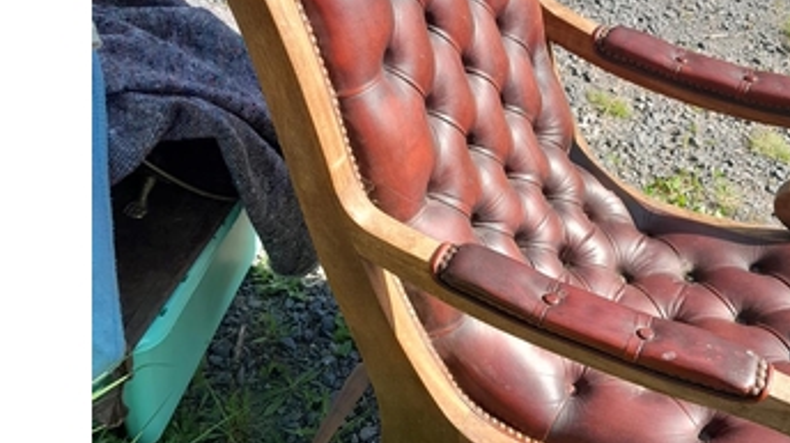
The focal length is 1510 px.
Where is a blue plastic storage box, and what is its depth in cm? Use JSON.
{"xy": [187, 329], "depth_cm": 172.0}
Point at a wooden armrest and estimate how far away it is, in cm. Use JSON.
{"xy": [722, 391], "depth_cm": 132.8}
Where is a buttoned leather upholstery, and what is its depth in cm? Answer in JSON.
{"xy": [494, 99], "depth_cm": 167.3}
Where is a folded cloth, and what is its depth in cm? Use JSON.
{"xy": [189, 95], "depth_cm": 163.8}
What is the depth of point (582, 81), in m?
2.536
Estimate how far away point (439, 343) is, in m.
1.525
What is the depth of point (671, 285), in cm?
170.1
